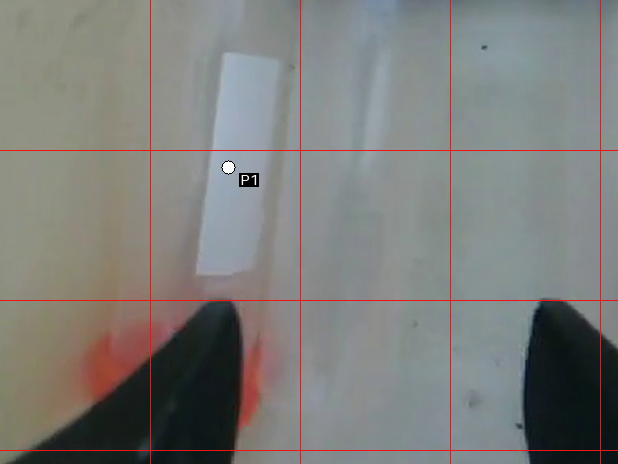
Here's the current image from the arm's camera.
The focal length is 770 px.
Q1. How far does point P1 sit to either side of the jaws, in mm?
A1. 32 to the left

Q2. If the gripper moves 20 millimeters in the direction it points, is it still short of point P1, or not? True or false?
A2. True

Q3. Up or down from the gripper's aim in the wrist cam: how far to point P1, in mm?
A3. 14 up

